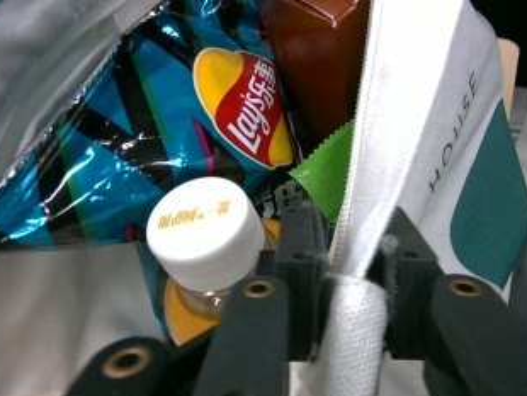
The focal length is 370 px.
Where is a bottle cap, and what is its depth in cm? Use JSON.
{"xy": [204, 230], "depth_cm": 9.7}
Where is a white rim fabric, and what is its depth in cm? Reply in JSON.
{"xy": [408, 128], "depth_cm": 8.6}
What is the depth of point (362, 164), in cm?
8.8
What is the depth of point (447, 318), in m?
0.061
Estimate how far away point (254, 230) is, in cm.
9.0
